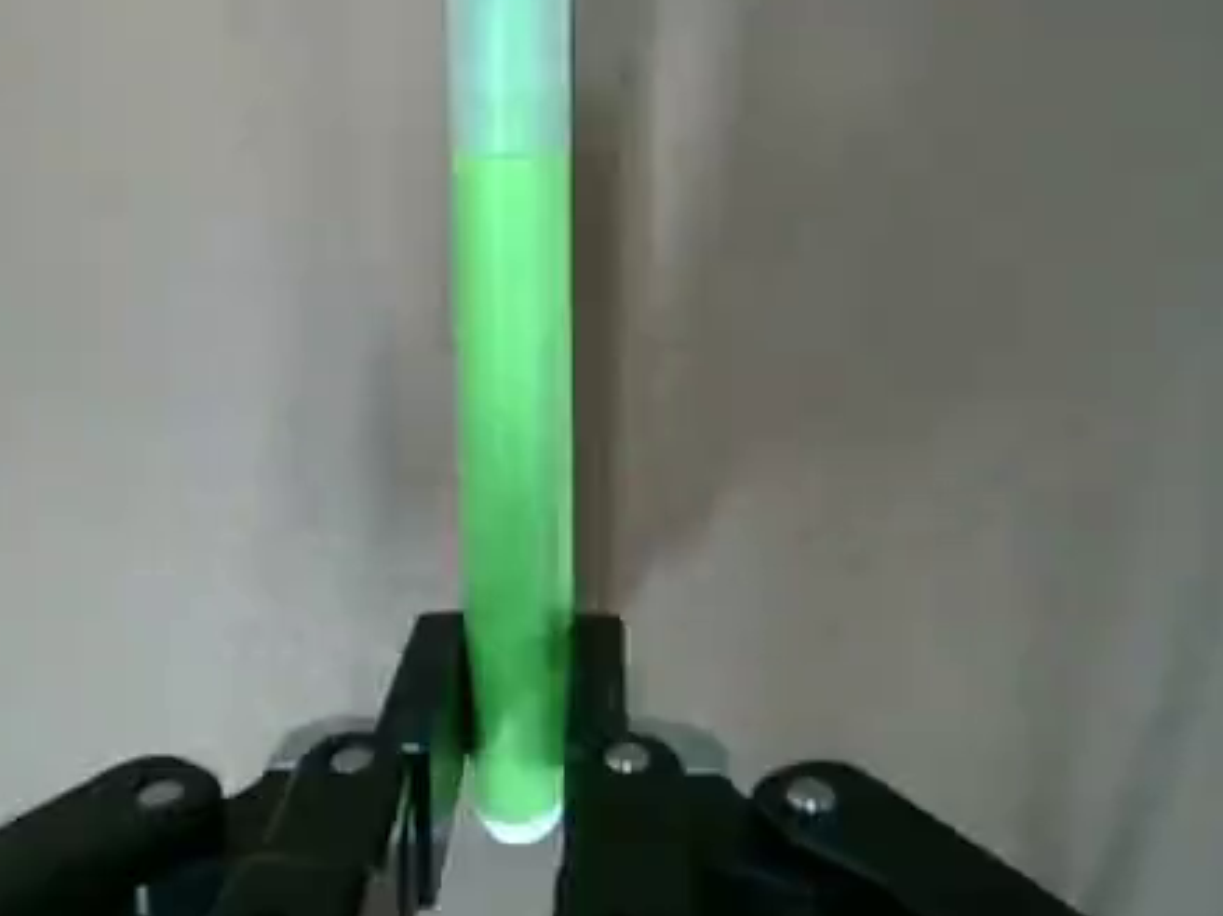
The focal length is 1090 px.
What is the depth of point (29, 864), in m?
0.092
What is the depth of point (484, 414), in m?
0.136
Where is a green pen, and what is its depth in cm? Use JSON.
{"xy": [509, 364], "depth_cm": 13.4}
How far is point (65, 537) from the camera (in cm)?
20.2
